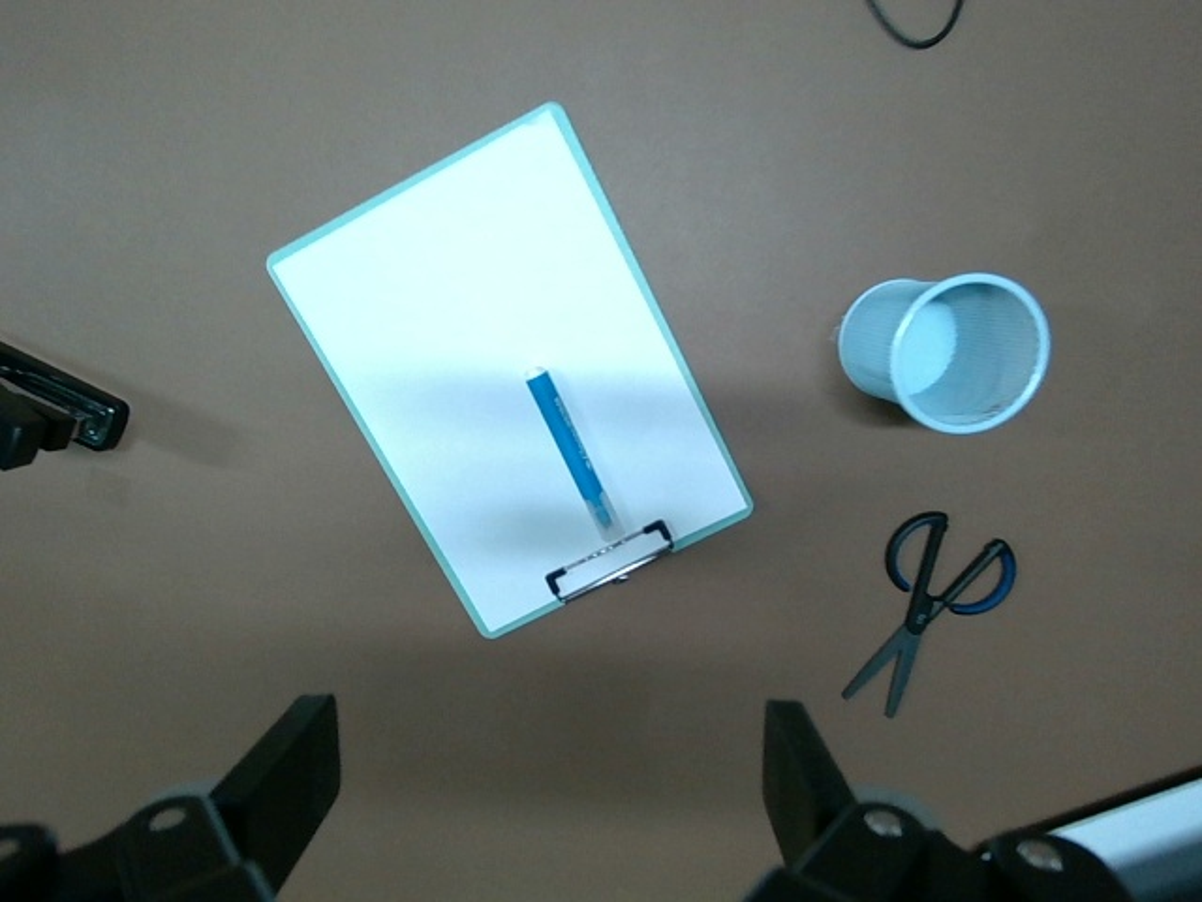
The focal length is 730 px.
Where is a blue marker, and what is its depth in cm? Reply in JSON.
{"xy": [539, 384], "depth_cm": 49.0}
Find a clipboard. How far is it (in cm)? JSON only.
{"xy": [491, 267], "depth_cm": 48.5}
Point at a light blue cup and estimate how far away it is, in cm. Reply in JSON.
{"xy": [953, 348], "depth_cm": 49.1}
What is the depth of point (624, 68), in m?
0.462
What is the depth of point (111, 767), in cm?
56.3
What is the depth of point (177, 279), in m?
0.486
